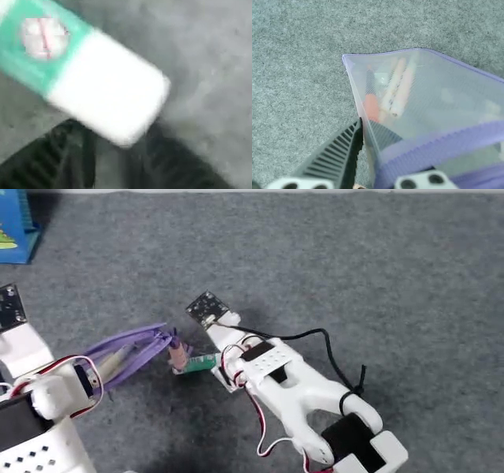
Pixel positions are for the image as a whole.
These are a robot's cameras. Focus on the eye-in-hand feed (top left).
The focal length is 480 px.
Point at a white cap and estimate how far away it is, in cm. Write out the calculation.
Position in the image: (111, 89)
Edges: (69, 62), (154, 118)
Span in pixels = sqrt((154 - 69)^2 + (118 - 62)^2) = 102 px
Actual span: about 2.3 cm
Distance from the camera = focal length * actual span / span in pixels = 480 * 2.3 / 102 = 10.8 cm
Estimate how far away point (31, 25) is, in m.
0.105
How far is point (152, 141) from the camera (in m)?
0.120
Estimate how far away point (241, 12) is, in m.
0.123
